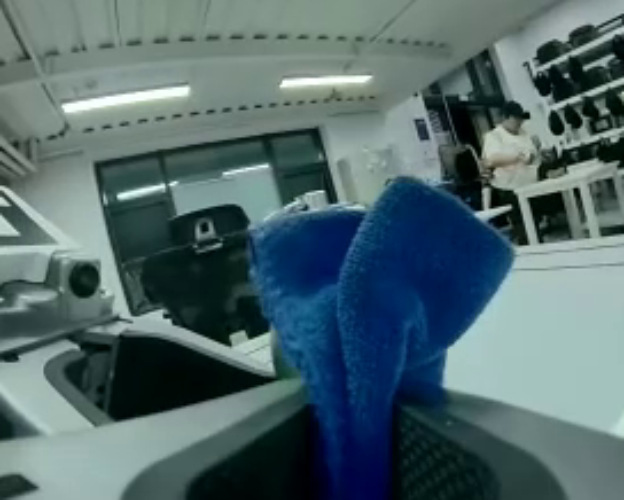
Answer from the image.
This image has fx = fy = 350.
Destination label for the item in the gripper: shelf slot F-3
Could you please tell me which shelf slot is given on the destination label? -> Shelf slot F-3
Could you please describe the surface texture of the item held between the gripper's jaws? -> It has a soft, fuzzy, looped texture like terry or microfiber.
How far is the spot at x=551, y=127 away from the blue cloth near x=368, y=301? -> approx. 3.64 m
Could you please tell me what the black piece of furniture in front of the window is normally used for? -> Sitting on
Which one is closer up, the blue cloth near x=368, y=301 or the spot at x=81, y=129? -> the blue cloth near x=368, y=301
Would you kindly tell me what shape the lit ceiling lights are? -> Long, narrow rectangles
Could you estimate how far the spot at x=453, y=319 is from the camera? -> approx. 0.10 m
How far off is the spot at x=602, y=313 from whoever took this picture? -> approx. 0.22 m
